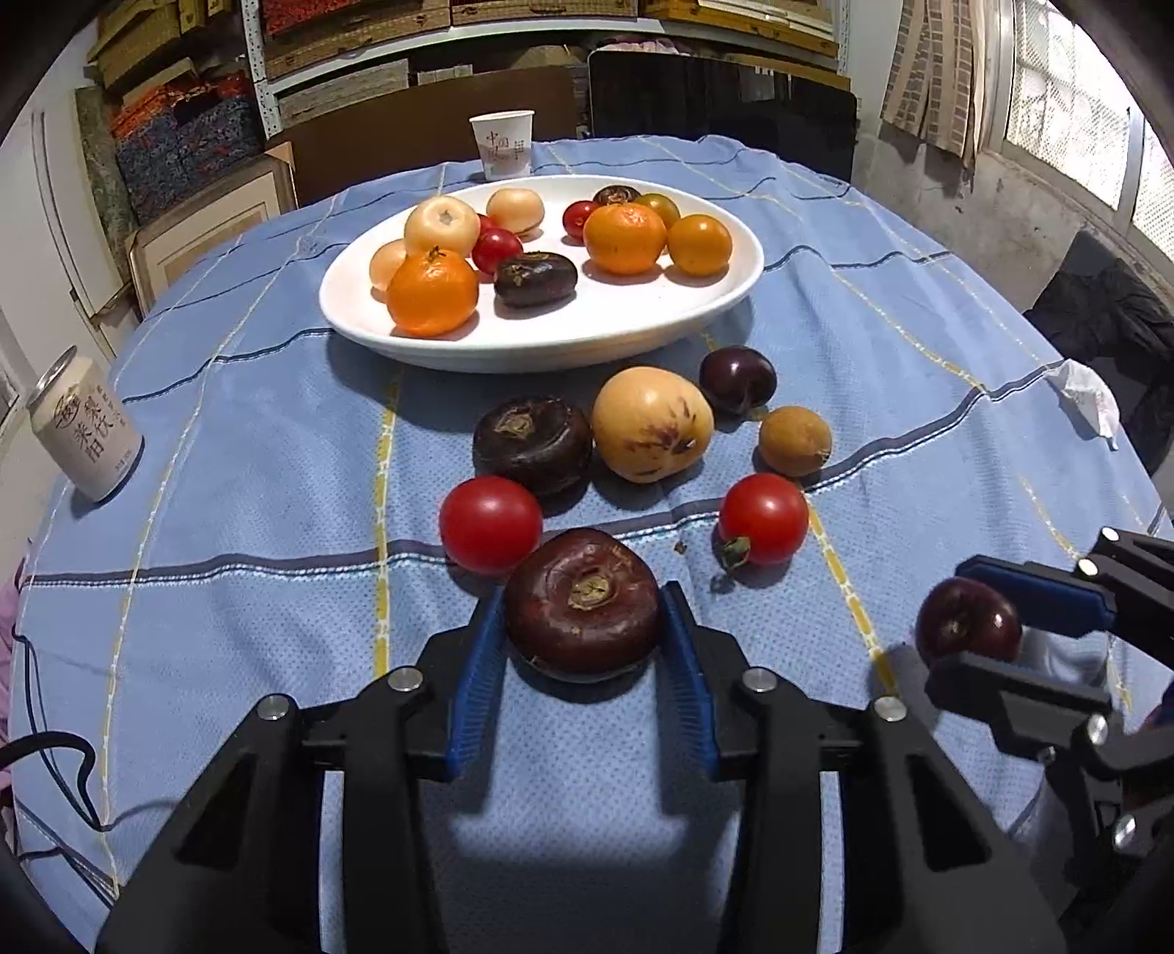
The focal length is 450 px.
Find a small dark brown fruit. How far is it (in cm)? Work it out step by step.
Position in the image: (580, 601)
Opposite edges: (505, 617), (656, 590)
Apparent size = sqrt((656 - 505)**2 + (617 - 590)**2) = 153 px
True size ~ 3.9 cm
Distance from the camera = focal length * true size / apparent size = 450 * 3.9 / 153 = 11.5 cm
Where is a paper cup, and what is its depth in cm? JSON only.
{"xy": [503, 137], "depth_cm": 38.1}
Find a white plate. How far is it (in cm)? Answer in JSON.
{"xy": [642, 299], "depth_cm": 22.7}
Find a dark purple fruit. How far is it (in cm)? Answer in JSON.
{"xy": [739, 379], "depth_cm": 16.8}
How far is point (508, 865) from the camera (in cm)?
8.7
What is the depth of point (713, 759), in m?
0.064
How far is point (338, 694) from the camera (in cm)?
11.6
